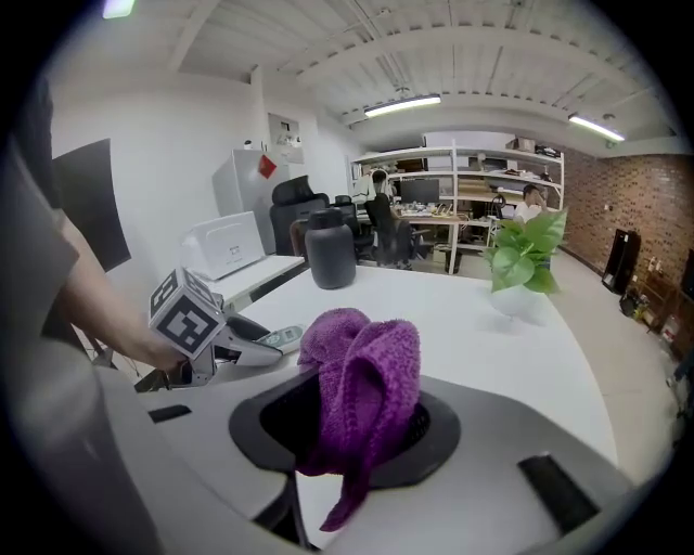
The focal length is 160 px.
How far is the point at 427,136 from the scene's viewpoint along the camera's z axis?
2.876 meters

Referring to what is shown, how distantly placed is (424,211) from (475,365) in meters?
2.487

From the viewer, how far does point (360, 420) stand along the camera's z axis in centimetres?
6.2

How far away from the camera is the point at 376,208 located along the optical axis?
4.775 feet

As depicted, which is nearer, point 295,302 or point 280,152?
point 295,302

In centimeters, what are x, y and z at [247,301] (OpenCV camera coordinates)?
(-37.9, 8.2, 56.2)

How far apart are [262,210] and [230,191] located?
0.312 meters

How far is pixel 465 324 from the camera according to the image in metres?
0.275

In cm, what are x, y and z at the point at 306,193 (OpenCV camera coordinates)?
(-28.5, -59.6, 103.0)

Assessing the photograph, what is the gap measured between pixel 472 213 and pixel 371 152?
9.137 feet

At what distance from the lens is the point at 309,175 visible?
6.607 feet

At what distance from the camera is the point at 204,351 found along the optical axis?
0.513 feet

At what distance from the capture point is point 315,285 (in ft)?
1.666

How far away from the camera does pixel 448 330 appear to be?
0.273m

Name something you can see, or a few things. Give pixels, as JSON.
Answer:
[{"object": "bunched purple cloth", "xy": [363, 373]}]

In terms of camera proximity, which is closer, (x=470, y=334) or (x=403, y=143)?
(x=470, y=334)

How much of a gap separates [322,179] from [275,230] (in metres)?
1.664

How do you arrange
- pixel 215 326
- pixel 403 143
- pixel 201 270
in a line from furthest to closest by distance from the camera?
1. pixel 403 143
2. pixel 201 270
3. pixel 215 326
